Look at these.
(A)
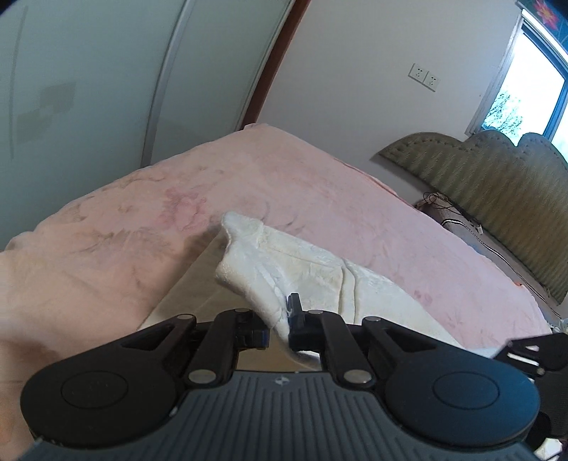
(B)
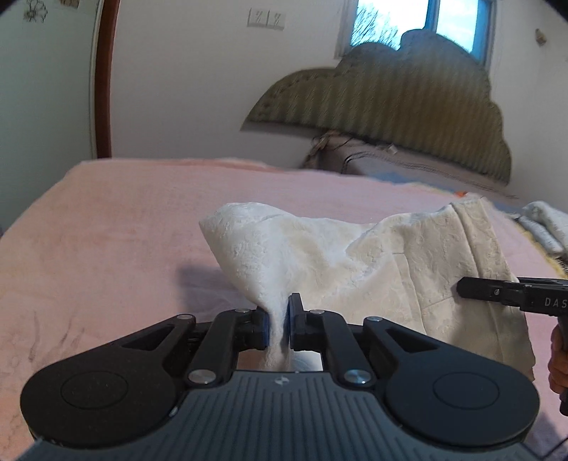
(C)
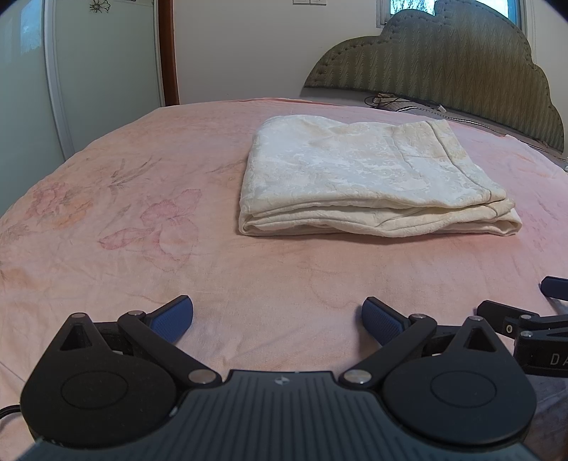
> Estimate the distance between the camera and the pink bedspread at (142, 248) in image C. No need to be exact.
about 18 centimeters
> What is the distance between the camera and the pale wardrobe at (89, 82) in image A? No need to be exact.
about 40 centimeters
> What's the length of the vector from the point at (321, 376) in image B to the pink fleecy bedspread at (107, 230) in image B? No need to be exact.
about 33 centimeters
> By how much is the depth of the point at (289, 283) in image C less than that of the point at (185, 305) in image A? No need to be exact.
3 centimeters
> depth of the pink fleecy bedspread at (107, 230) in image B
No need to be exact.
about 29 centimeters
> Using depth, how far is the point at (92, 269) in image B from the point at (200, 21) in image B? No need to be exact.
about 124 centimeters
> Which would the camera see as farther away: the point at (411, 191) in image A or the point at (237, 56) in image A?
the point at (411, 191) in image A
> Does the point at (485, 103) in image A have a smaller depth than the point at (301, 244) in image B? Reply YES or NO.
NO
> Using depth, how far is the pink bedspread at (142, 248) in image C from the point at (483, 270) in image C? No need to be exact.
about 27 centimeters
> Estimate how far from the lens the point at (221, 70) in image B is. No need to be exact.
about 104 centimeters
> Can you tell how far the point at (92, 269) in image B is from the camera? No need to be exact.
about 23 centimeters
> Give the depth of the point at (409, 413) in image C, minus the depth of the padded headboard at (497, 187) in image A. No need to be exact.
-112 centimeters
